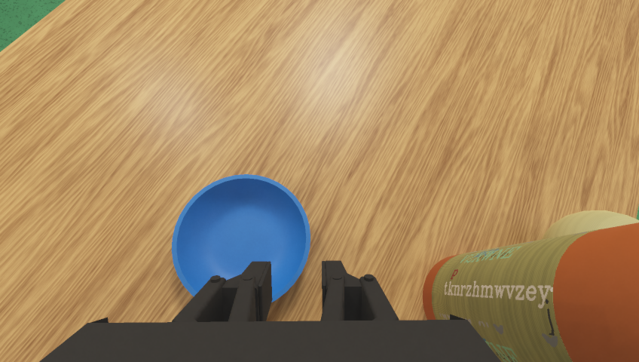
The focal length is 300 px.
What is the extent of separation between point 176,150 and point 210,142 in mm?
26

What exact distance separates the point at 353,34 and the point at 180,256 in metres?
0.246

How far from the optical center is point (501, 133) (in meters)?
0.266

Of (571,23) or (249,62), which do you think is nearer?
(249,62)

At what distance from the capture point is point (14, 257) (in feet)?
0.655

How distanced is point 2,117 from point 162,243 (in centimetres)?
16.5

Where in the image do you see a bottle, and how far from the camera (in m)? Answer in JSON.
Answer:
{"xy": [547, 296], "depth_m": 0.111}

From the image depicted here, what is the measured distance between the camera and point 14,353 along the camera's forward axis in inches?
7.19

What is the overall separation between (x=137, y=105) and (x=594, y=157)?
1.304ft

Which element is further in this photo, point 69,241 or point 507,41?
point 507,41

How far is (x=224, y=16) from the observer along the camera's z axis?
282 mm

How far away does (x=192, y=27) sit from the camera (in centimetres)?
27.4

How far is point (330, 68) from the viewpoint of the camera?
0.896 ft

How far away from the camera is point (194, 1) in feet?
0.933

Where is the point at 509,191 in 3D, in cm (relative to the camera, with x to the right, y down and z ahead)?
(15.8, 0.8, 24.8)

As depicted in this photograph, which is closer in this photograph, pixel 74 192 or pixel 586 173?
pixel 74 192

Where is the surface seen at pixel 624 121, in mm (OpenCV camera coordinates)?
(289, -56, 283)

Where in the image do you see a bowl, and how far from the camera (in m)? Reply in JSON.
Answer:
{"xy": [241, 233], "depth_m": 0.214}

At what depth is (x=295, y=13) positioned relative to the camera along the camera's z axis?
0.291m
